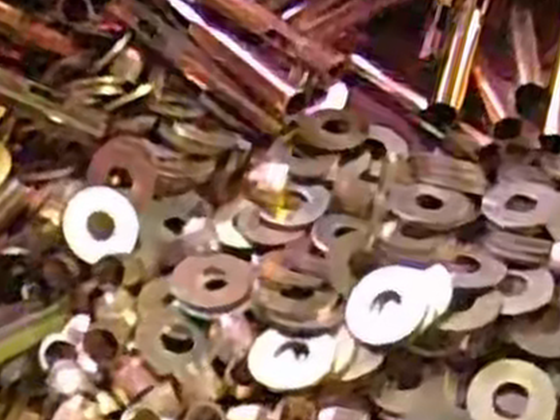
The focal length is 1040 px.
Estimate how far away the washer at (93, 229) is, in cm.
33.7
